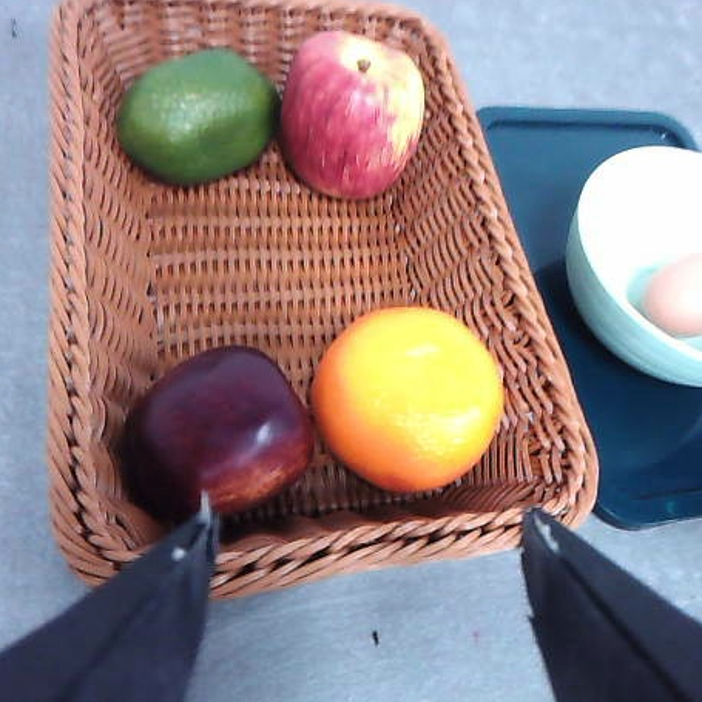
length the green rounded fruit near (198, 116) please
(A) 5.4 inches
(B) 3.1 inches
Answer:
B
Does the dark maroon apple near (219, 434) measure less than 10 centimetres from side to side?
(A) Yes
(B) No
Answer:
A
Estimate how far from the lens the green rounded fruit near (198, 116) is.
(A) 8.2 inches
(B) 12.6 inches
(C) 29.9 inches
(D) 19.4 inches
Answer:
B
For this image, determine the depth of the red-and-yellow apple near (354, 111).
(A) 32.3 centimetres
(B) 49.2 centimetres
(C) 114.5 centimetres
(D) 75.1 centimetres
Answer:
A
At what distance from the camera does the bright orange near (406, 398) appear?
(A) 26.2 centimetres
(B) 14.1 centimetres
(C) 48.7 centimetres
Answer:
A
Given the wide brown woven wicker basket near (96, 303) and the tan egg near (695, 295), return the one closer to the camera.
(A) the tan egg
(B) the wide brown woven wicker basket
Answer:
B
